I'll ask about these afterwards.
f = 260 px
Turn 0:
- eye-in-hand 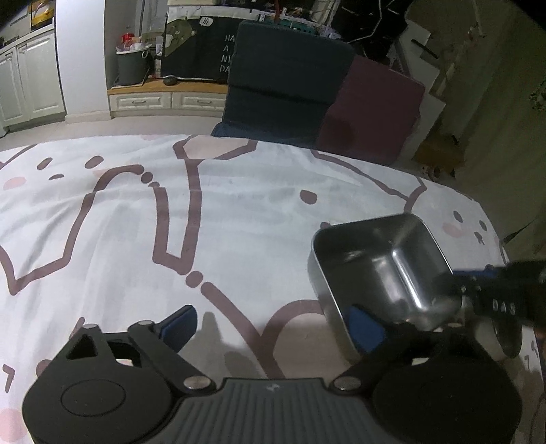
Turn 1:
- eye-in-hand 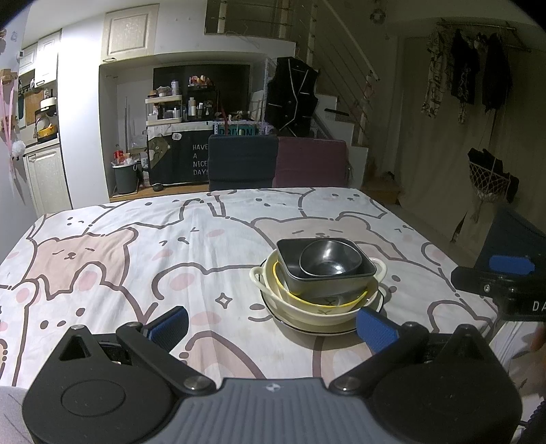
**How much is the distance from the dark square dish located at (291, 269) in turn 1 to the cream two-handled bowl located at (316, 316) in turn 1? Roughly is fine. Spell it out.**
Three inches

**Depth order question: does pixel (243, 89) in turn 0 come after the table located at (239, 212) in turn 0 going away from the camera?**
Yep

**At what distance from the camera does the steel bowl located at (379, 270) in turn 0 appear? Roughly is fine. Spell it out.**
Eight inches

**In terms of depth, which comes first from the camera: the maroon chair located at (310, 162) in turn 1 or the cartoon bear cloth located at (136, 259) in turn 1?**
The cartoon bear cloth

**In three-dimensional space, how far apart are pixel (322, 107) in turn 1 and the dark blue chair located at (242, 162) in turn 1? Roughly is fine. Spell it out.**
Fifty inches

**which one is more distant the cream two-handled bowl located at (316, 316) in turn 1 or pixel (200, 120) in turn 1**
Pixel (200, 120) in turn 1

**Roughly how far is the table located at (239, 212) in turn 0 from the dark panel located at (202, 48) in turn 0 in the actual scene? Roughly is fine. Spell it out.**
Sixty-seven inches

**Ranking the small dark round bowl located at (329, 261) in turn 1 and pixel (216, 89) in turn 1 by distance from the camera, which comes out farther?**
Pixel (216, 89) in turn 1

